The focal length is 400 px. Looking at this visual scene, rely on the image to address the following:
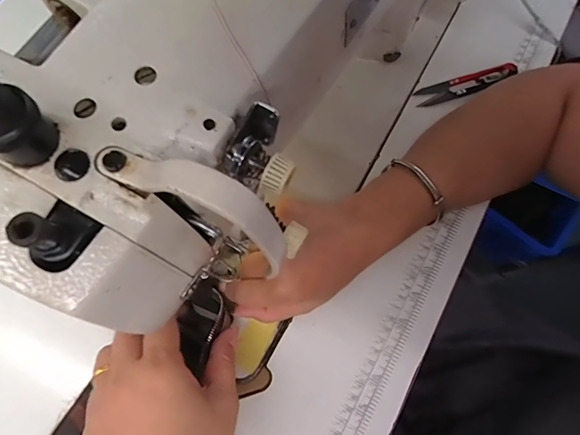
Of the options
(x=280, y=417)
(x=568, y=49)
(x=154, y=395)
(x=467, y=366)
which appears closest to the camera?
(x=154, y=395)

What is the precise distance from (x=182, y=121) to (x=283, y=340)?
0.236 m

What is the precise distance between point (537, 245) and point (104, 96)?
0.849 m

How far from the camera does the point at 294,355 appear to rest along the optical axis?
1.065 feet

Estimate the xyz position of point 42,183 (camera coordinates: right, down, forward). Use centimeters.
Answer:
(-7.9, -1.1, 12.7)

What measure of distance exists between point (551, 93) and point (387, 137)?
0.442ft

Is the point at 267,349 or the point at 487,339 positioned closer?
the point at 267,349

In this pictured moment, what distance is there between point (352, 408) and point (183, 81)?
28.1 cm

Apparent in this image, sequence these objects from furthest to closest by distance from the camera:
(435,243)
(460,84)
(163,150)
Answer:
(460,84), (435,243), (163,150)

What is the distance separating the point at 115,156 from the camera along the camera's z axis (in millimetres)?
128

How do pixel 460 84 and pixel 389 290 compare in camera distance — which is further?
pixel 460 84

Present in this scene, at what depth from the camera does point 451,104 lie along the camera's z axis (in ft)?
1.275

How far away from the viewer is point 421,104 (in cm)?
39.2

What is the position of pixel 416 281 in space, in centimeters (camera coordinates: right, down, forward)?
(11.1, 5.6, 34.4)

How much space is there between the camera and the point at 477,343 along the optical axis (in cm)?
45.4

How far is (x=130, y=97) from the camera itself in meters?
0.137

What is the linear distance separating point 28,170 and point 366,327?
27.4cm

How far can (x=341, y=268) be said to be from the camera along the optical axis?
0.935 ft

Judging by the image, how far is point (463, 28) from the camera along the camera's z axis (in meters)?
0.411

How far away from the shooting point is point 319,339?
0.328m

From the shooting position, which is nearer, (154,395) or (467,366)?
(154,395)

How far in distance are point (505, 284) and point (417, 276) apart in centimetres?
81.6

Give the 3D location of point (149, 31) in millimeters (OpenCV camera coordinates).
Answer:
(-51, -68, 145)
